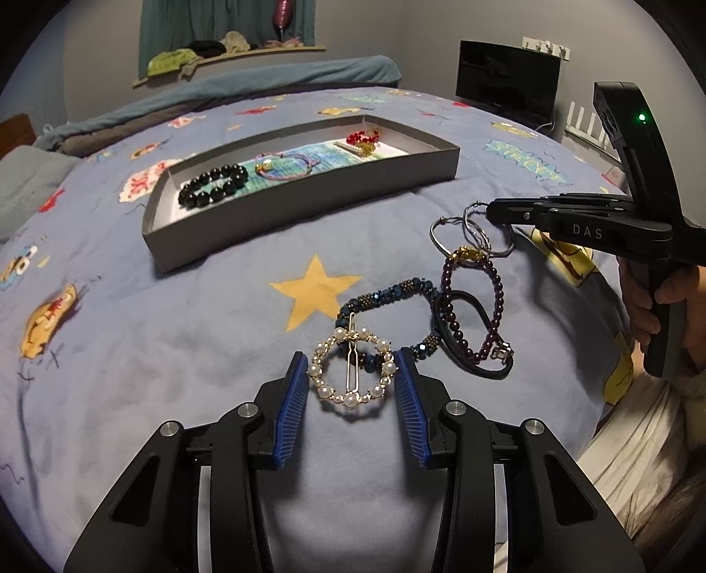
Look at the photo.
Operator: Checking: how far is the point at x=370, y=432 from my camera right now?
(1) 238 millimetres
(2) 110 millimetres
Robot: (2)
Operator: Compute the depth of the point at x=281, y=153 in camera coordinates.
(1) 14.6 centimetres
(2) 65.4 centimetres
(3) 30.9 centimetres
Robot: (3)
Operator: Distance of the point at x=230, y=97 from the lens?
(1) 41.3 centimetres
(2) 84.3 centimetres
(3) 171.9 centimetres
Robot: (2)
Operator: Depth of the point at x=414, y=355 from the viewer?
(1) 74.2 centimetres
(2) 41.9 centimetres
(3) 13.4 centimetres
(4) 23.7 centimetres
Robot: (3)
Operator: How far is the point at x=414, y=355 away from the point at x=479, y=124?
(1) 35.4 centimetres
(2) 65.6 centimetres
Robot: (2)
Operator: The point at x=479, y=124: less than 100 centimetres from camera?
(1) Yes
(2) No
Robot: (1)
